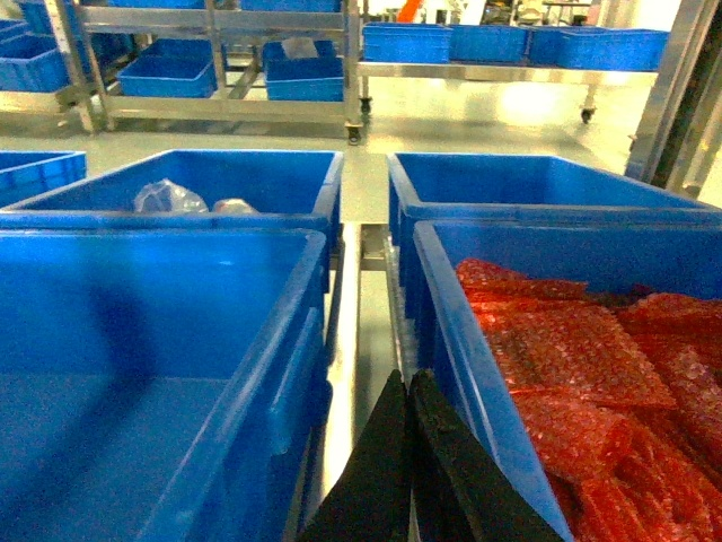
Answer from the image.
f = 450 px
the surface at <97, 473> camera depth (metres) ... 0.365
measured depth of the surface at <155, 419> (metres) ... 0.413
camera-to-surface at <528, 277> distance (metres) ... 0.446
